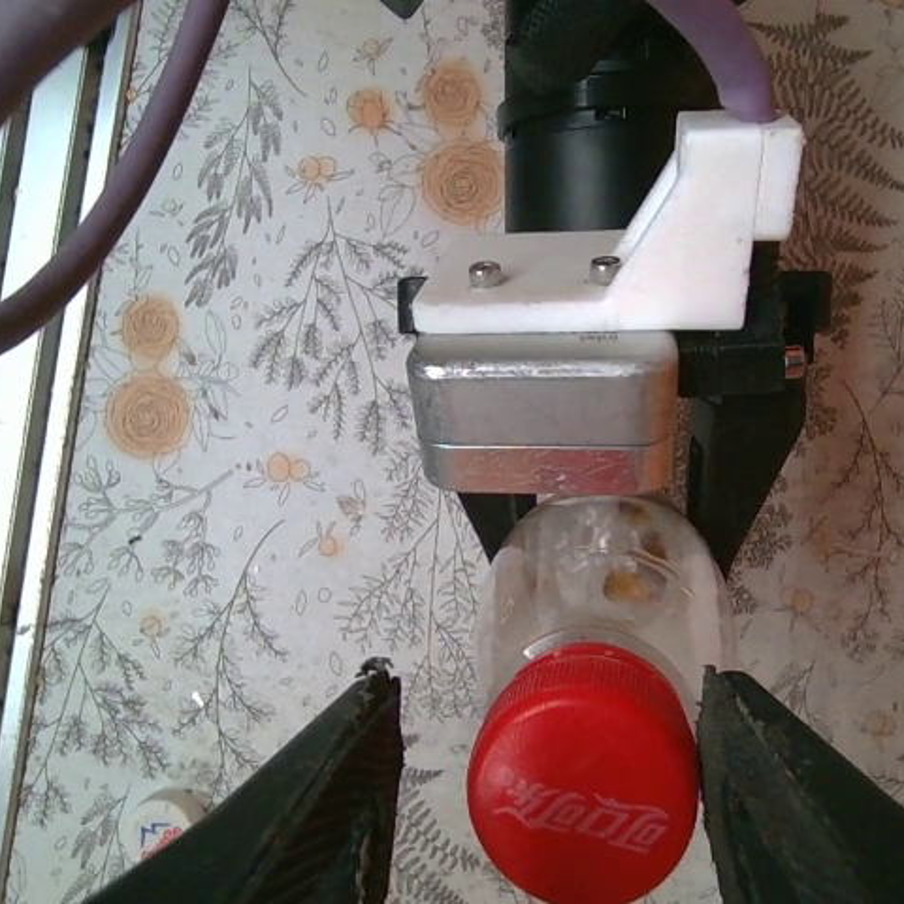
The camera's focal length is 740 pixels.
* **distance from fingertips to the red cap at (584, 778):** 1.1 cm
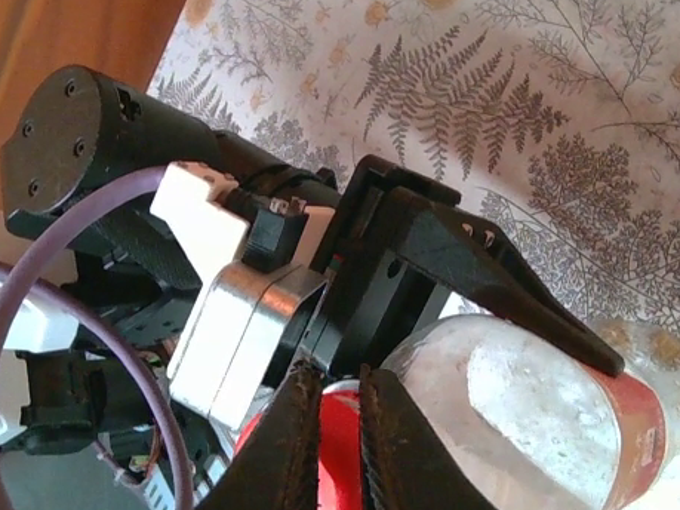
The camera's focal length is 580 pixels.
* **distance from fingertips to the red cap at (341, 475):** 1.2 cm
